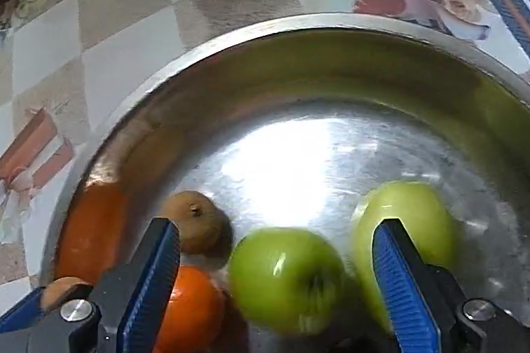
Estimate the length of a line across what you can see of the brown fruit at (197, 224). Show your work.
Physical size ≈ 2.7 cm
Edge pixels: (177, 192), (212, 248)
Size in the image = √((212 − 177)² + (248 − 192)²) = 66 px
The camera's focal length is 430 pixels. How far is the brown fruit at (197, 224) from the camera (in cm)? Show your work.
Distance = focal length × physical size ÷ size in the image = 430 × 2.7 ÷ 66 = 17.6 cm
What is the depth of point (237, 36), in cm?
18.1
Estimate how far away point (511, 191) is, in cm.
14.9
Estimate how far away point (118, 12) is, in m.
0.253
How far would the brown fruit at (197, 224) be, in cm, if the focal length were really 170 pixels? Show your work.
Distance = focal length × physical size ÷ size in the image = 170 × 2.7 ÷ 66 = 7.0 cm
